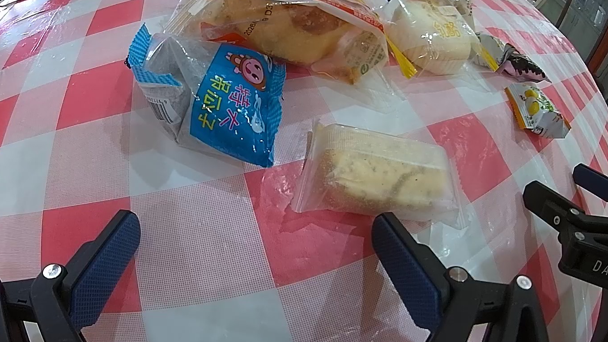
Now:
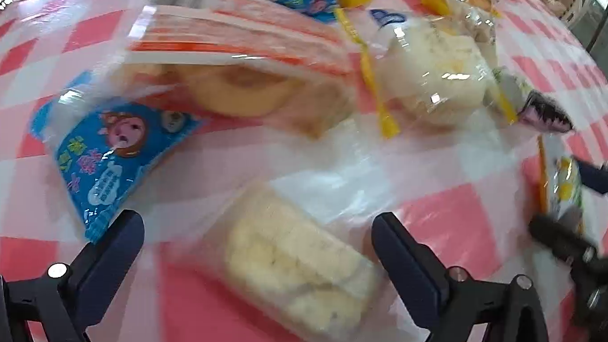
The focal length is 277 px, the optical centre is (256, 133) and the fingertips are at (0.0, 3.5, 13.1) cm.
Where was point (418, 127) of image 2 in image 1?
[426, 75]
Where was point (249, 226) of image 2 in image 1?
[341, 148]
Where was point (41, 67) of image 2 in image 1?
[64, 50]
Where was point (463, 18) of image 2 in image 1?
out of view
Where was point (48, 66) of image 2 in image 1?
[71, 48]
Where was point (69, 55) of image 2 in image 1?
[95, 37]
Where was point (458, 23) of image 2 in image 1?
out of view
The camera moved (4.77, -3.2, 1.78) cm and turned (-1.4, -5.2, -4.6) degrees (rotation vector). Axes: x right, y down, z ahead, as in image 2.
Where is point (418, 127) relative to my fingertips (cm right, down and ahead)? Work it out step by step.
Same point in image 1: (426, 75)
Lens distortion: too large to triangulate
Estimated depth ≈ 14.1 cm
Right of the camera ≈ 9.5 cm
Down from the camera ≈ -0.4 cm
From the fingertips = (right, down, depth) − fingertips = (9.5, -0.4, 14.1) − (0.0, 3.5, 13.1) = (9.5, -3.9, 1.0) cm
If I closed now, would that point be between the fingertips? no
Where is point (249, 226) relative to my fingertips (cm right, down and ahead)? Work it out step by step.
Same point in image 1: (341, 148)
Lens distortion: small
Without the rotation = (341, 148) rotated by (1.4, 5.2, 4.6) degrees = (368, 150)
Parallax in x = 368 − 249 = 119 px
Pixels from centre = 368 − 256 = 112 px
Depth = (focal length × move right − pixels from centre × move ahead) ÷ parallax = (277 × 4.77 − 112 × 1.78) ÷ 119 = (1321.29 − 199.36) ÷ 119 = 1121.93 ÷ 119 = 9.4 cm
Right of the camera = (x − centre x) × depth ÷ focal length = (249 − 256) × 9.4 ÷ 277 = -0.2 cm
Down from the camera = (y − centre y) × depth ÷ focal length = (226 − 133) × 9.4 ÷ 277 = 3.2 cm
From the fingertips = (right, down, depth) − fingertips = (-0.2, 3.2, 9.4) − (0.0, 3.5, 13.1) = (-0.2, -0.3, -3.7) cm
If I closed now, would that point be between the fingertips? maybe
